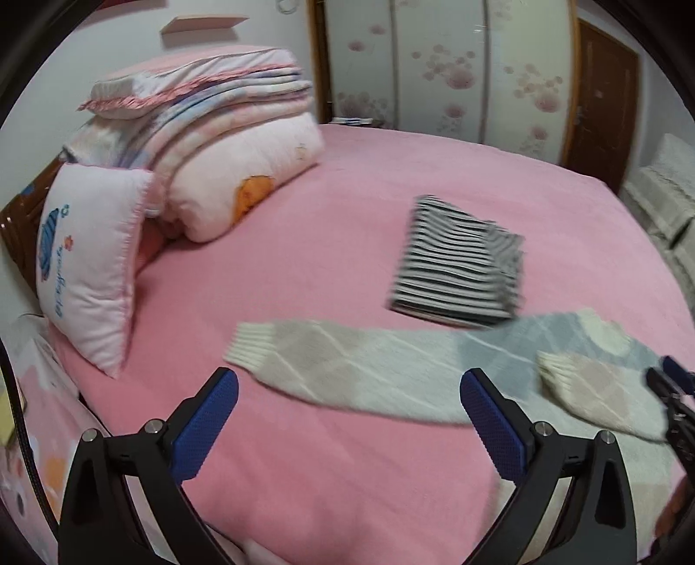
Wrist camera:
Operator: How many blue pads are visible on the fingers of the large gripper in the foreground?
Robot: Two blue pads
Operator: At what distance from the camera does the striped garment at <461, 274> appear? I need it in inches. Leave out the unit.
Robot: 16.5
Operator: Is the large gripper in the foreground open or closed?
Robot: The large gripper in the foreground is open.
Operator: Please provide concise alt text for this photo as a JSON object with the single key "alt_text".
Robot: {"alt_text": "A pale patterned sweater and a folded striped cloth item lie on a pink bed, with bedding stacked in a corner."}
